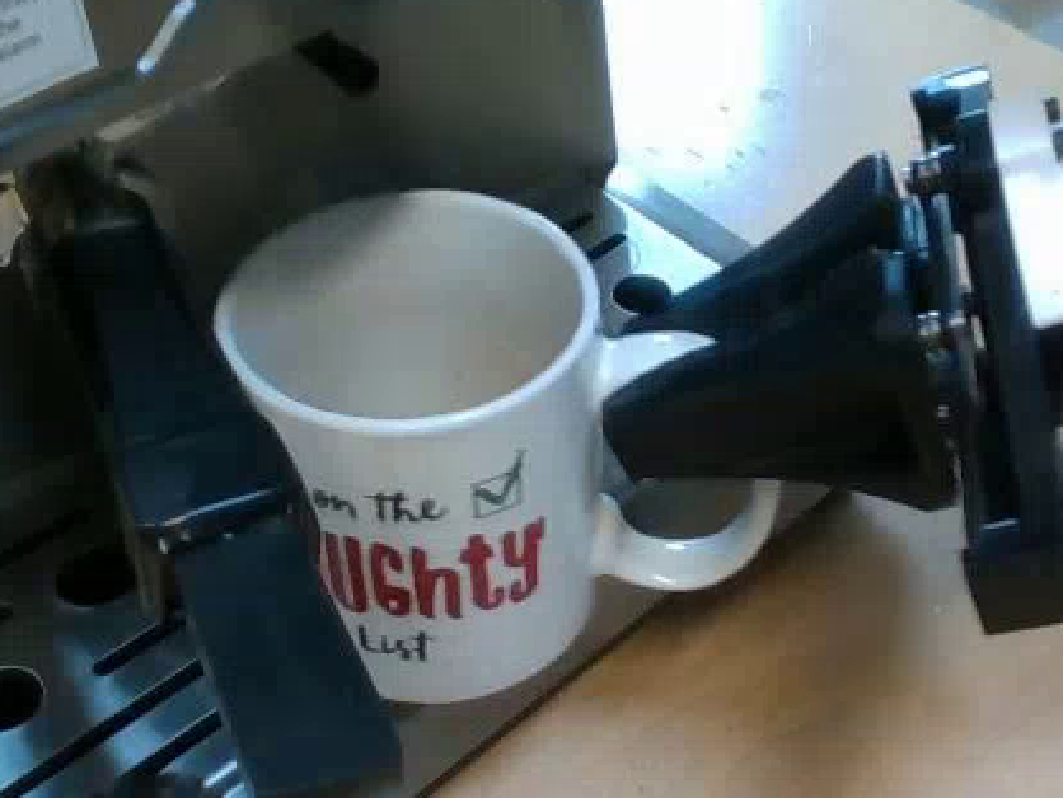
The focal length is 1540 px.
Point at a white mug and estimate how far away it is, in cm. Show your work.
Location: (420, 351)
Edges: (391, 197), (589, 615)
Apparent size = sqrt((589 - 391)^2 + (615 - 197)^2) = 463 px
Physical size: about 11.0 cm
Distance = focal length * physical size / apparent size = 1540 * 11.0 / 463 = 36.6 cm
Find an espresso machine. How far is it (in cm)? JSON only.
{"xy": [97, 85], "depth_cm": 23.4}
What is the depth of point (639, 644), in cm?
46.1
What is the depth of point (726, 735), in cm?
44.2
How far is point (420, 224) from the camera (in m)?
0.359
